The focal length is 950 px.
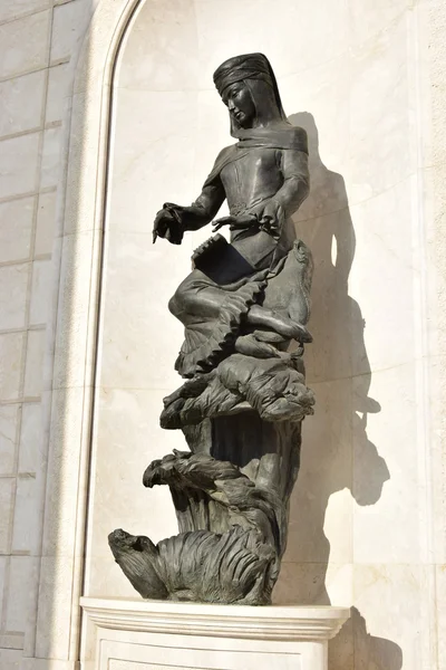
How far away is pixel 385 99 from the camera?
12.0ft

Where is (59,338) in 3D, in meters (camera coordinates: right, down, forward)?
(-0.71, 0.02, 4.11)

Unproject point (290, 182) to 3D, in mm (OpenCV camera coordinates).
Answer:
(243, -548, 3428)

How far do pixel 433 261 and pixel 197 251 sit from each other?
0.82 meters

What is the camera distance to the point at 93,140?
14.1 ft

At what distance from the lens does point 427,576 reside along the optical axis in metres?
3.01

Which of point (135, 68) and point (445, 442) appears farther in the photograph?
point (135, 68)

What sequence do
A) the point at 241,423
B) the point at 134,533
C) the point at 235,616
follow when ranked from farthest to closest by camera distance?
the point at 134,533
the point at 241,423
the point at 235,616

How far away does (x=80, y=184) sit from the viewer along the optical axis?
4266 mm

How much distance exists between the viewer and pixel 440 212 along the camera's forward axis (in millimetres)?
3244

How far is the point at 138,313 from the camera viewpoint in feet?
13.6

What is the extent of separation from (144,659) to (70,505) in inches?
42.1

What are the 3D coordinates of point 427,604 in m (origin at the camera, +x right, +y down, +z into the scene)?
(0.65, 0.85, 3.00)

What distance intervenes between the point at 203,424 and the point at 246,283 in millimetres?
521

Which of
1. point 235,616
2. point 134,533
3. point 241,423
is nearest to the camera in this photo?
point 235,616

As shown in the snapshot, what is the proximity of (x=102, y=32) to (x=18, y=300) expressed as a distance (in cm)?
130

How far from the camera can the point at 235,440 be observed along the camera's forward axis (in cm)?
334

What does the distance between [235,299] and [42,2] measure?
88.9 inches

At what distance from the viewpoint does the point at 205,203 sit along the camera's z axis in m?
3.69

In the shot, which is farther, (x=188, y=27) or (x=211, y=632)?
(x=188, y=27)

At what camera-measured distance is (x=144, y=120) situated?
14.4 feet

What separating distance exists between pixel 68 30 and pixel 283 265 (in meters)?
1.90

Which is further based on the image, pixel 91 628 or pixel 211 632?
pixel 91 628
